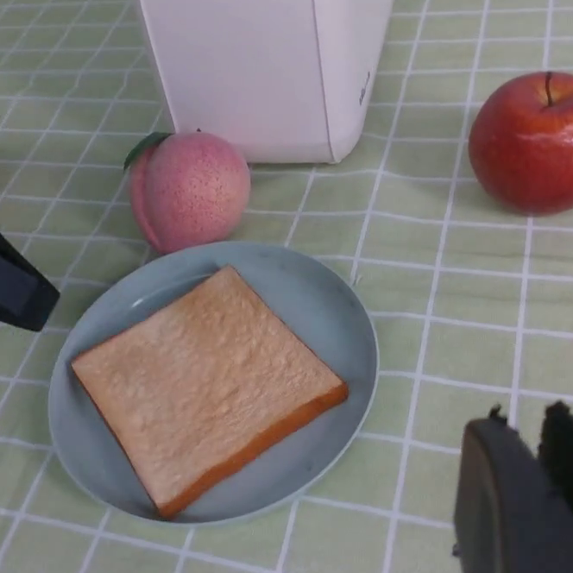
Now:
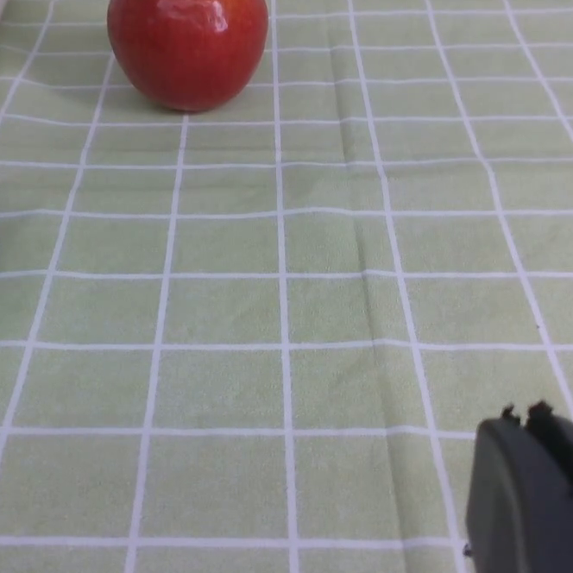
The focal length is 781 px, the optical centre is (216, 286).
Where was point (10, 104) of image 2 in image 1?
[376, 200]
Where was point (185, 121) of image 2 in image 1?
[529, 224]
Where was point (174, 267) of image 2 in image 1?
[521, 383]
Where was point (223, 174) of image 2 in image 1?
[566, 289]
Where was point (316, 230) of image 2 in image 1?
out of view
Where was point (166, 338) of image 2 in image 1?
hidden
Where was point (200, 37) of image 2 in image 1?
[556, 169]
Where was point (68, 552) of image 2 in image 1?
out of view
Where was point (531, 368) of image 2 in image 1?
out of view
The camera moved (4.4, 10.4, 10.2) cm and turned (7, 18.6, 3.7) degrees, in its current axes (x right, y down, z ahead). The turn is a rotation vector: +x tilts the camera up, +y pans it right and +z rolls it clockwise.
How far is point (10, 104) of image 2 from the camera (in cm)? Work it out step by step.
In image 1: (376, 200)
Lens distortion: small
Without the rotation = (376, 200) rotated by (-7, -18.6, -3.7) degrees = (117, 295)
Parallax in y = 295 − 104 = 191 px
Pixels from centre = 295 − 286 = 9 px
Depth = (focal length × move down − pixels from centre × move ahead) ÷ parallax = (781 × 10.4 − 9 × 10.2) ÷ 191 = (8122.4 − 91.8) ÷ 191 = 8030.6 ÷ 191 = 42.0 cm
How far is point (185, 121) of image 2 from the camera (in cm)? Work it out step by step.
In image 1: (529, 224)
Lens distortion: small
Without the rotation = (529, 224) rotated by (-7, -18.6, -3.7) degrees = (258, 311)
Parallax in y = 311 − 121 = 190 px
Pixels from centre = 311 − 286 = 25 px
Depth = (focal length × move down − pixels from centre × move ahead) ÷ parallax = (781 × 10.4 − 25 × 10.2) ÷ 190 = (8122.4 − 255) ÷ 190 = 7867.4 ÷ 190 = 41.4 cm
